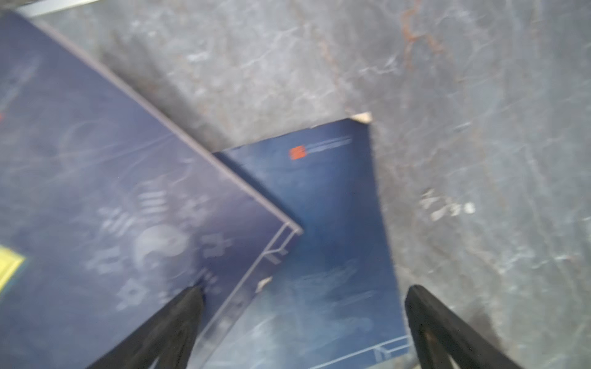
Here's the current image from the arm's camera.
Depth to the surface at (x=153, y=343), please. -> 6.6 cm
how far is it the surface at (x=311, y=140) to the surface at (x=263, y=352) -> 10.5 cm
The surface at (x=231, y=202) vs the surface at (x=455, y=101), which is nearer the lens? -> the surface at (x=231, y=202)
